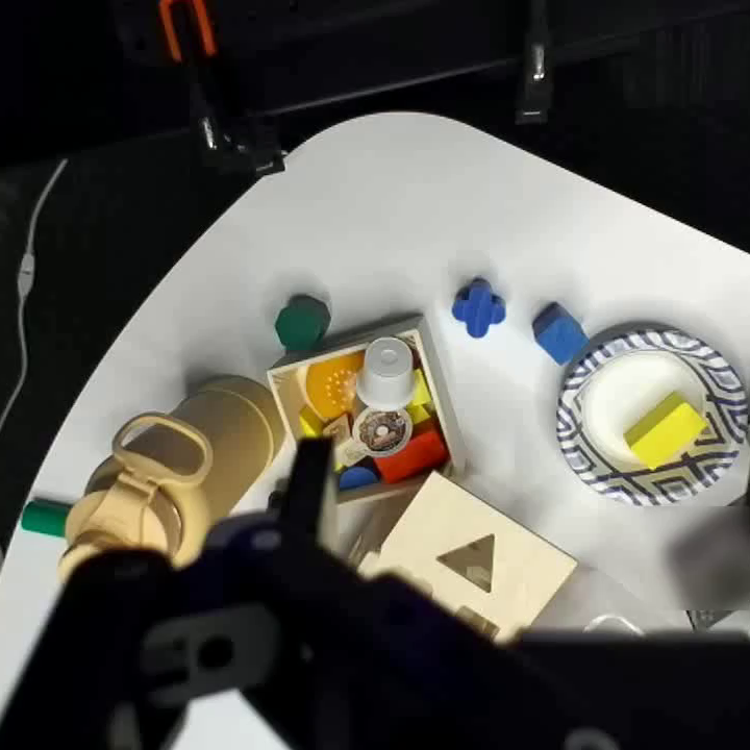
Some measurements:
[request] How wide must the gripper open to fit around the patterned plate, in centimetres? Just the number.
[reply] 15.1
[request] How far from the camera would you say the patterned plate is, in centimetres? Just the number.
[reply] 64.9
